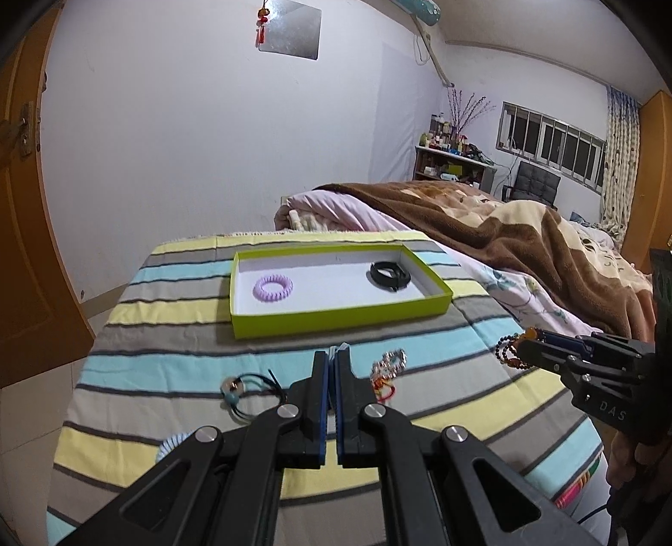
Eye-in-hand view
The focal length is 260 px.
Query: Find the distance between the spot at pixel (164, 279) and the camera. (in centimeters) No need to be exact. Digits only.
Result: 34
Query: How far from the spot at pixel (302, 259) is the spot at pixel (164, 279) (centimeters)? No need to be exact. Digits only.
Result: 22
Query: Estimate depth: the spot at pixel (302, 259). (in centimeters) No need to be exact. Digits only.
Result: 40
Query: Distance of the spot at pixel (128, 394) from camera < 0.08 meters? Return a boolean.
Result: False
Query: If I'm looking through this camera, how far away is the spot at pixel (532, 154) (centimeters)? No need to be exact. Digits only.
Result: 184
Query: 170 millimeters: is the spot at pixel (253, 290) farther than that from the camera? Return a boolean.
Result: True
